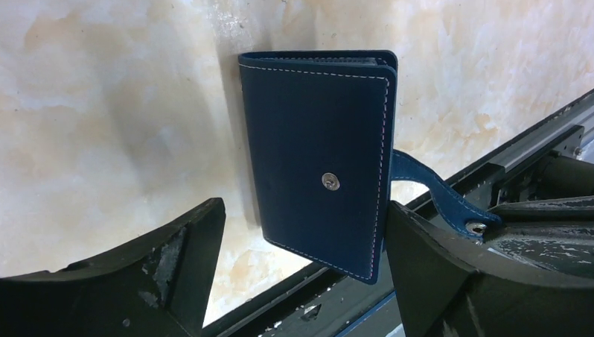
Operator: Work out whether pixel column 421, row 36 or pixel column 554, row 228 is the more distant one.
Robot: pixel column 421, row 36
Operator: Taking depth into account, what's the distance between pixel column 153, row 41 and pixel column 497, row 195?
Robot: 375 millimetres
Operator: Along the viewing direction, how far away is pixel column 508, row 84?
Robot: 300 millimetres
Operator: Find the distance between the tabletop near column 91, row 77 and the camera.
Robot: 127 millimetres
Operator: State how much farther from the camera pixel column 540, row 48 is than pixel column 153, row 41.
Robot: 175 millimetres
Operator: What's the range from the camera to pixel column 330, row 304?
Robot: 269 millimetres
Operator: Please tell me the depth of pixel column 497, row 195 as seen from the camera.
Robot: 360 millimetres
Operator: I'm wondering how far pixel column 554, row 228 is from the tabletop near column 91, row 77.
Robot: 188 millimetres
